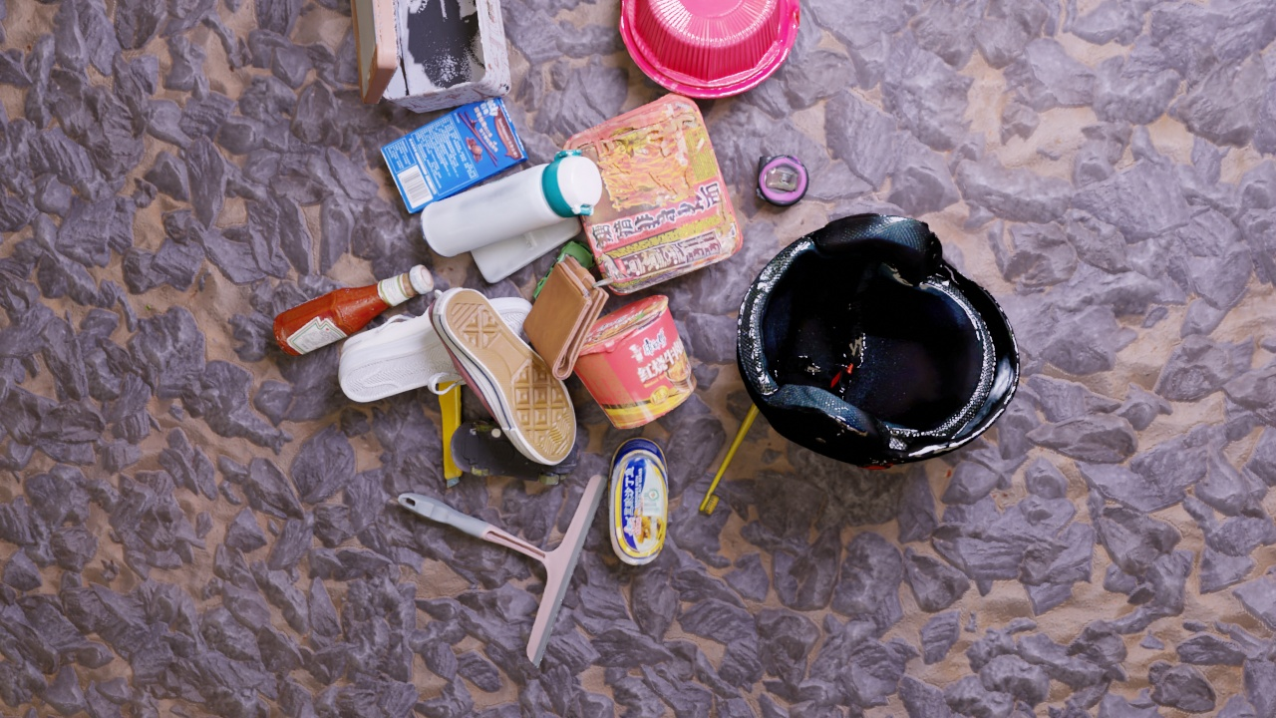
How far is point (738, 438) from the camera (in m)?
1.083
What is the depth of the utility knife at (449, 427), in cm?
114.8
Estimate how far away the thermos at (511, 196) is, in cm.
101.1
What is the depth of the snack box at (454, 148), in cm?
107.2
